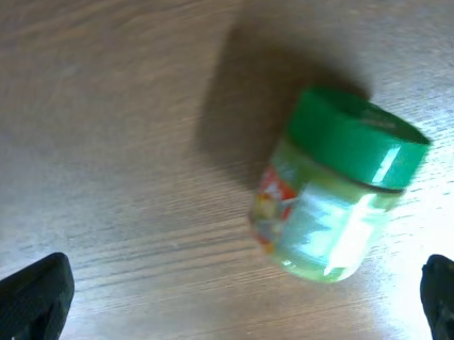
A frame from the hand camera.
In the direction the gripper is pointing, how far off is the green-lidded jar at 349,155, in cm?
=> 5.8 cm
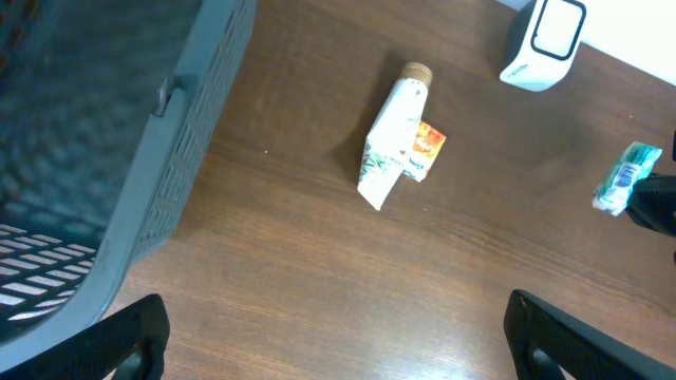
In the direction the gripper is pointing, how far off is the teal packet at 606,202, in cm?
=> 26.9 cm
